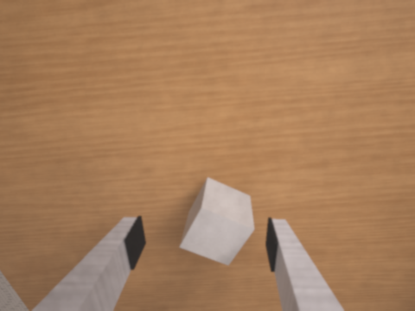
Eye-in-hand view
is the spot at (241,71) further away than 20cm from cam
Options: Yes | No
No
What is the distance between the camera and the block @ (218,222)?
Options: 5.2cm | 9.7cm | 18.2cm
9.7cm
How far is the spot at (19,95) from where the picture was taken?
Options: 11.0cm | 49.4cm | 104.7cm | 23.3cm
11.0cm
Less than 6.3cm between the lens and the spot at (330,25)?
Options: No | Yes
No
please estimate depth for the spot at (258,199)
Options: 8.4cm | 4.1cm | 5.9cm | 12.1cm
12.1cm
